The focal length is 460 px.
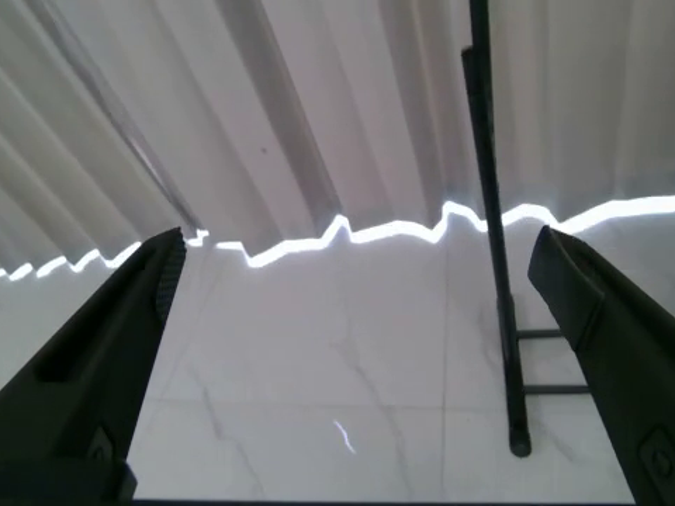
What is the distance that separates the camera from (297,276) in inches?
55.42

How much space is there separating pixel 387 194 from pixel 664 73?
0.683m

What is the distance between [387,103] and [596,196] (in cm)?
61.1

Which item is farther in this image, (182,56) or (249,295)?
(249,295)

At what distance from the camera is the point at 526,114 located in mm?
1119

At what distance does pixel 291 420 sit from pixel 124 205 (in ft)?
3.274

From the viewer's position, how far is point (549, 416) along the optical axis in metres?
0.957

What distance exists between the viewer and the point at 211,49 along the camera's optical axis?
1097mm

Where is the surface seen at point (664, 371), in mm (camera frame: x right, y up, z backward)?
(99, -36, -143)

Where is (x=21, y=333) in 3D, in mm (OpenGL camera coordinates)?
(-1148, -293, -1600)

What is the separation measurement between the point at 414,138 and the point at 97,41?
0.844 meters

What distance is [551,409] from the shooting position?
3.161 ft

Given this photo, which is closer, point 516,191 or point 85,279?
point 516,191

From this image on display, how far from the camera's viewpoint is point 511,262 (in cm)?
122.8

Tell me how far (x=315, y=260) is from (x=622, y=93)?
0.883 meters

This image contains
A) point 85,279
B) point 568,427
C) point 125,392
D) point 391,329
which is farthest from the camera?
point 85,279

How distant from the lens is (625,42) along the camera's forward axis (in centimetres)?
95.3

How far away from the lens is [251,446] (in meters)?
1.090

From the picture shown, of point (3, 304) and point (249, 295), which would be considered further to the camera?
point (3, 304)

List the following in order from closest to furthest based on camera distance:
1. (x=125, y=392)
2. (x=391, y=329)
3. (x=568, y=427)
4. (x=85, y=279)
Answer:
1. (x=125, y=392)
2. (x=568, y=427)
3. (x=391, y=329)
4. (x=85, y=279)

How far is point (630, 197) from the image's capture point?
1.230 meters

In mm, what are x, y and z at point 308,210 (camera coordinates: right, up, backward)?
(-96, 131, -1412)

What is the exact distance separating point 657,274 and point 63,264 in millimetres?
1988
